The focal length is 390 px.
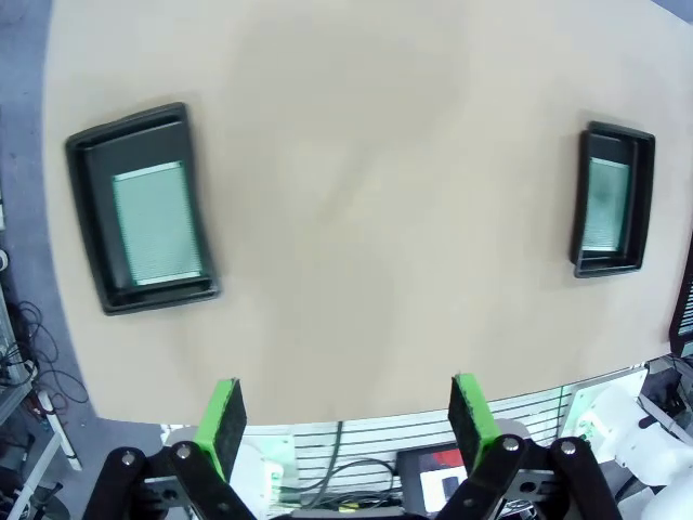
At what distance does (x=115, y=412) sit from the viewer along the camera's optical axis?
428 millimetres

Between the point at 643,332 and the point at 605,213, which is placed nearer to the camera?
the point at 605,213

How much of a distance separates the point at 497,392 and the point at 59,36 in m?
0.71

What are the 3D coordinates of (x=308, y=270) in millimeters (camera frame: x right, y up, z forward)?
(-40, -6, 405)

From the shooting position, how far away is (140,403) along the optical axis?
0.43 m

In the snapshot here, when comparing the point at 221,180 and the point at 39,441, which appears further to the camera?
the point at 39,441

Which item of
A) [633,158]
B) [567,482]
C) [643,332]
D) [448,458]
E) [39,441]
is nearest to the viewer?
[567,482]

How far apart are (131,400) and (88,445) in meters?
1.61

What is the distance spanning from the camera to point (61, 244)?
357 millimetres

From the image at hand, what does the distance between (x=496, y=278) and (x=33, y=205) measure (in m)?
1.55

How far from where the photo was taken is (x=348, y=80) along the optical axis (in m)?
0.35

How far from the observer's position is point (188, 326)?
0.41 meters

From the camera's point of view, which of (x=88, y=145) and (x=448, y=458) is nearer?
(x=88, y=145)

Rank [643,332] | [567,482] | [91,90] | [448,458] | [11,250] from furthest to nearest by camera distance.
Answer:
1. [11,250]
2. [448,458]
3. [643,332]
4. [91,90]
5. [567,482]

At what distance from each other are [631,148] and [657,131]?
7.1cm

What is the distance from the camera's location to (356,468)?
67.9 centimetres

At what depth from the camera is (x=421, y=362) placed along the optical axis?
0.46 meters

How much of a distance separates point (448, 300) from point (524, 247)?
11.2 cm

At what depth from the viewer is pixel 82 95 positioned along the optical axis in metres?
0.31

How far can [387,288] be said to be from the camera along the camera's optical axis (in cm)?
42.2

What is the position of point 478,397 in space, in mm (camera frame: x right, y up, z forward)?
(43, -44, 119)

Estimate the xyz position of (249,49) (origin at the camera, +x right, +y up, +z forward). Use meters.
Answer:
(-0.094, 0.208, 0.330)

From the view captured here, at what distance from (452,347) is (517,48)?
36.0 centimetres
